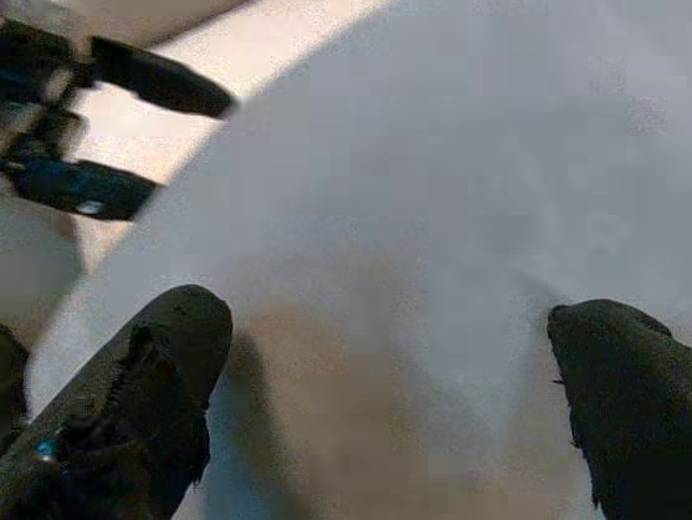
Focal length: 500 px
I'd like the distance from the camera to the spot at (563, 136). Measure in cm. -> That's 12.8 cm.
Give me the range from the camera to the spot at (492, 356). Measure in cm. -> Roughly 10.2 cm.
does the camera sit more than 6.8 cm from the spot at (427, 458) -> Yes.
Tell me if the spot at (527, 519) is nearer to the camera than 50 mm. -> No.
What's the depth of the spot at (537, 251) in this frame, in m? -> 0.111 m, roughly.
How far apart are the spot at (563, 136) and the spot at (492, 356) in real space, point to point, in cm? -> It comes to 6.2 cm.
